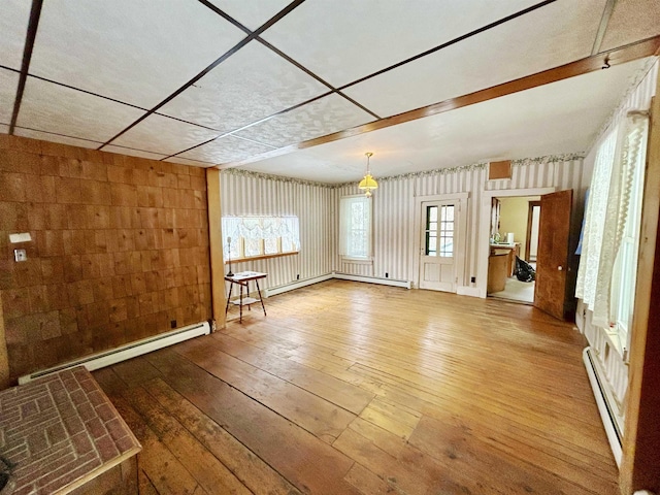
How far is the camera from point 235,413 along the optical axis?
211 centimetres

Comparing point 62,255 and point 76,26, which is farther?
point 62,255

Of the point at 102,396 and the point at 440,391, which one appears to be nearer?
the point at 102,396

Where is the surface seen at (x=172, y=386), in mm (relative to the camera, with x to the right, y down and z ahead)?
(-1515, 1336, 2469)

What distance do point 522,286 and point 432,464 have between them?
19.6ft

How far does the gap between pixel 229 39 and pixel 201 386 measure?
274 centimetres

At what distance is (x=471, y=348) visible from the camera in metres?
3.09

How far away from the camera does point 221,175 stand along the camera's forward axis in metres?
4.54

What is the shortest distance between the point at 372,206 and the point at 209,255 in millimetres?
4065

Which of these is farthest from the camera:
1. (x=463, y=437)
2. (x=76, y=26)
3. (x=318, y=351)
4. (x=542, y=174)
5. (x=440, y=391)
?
(x=542, y=174)

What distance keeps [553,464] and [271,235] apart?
4943mm

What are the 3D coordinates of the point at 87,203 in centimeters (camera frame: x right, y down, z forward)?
(-255, -46, 269)

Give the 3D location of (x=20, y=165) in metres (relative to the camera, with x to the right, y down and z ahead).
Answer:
(-2.78, -0.74, 2.30)

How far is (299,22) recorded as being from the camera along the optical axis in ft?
3.31

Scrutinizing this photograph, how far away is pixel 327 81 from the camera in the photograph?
1.46 metres

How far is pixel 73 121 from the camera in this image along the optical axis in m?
1.96

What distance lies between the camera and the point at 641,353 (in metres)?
1.27

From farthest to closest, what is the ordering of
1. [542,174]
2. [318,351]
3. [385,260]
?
[385,260], [542,174], [318,351]

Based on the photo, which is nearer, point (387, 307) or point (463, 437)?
point (463, 437)

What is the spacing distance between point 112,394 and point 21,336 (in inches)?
39.4

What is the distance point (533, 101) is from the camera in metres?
2.26

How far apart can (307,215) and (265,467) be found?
5261 mm

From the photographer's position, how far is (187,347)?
3289 mm
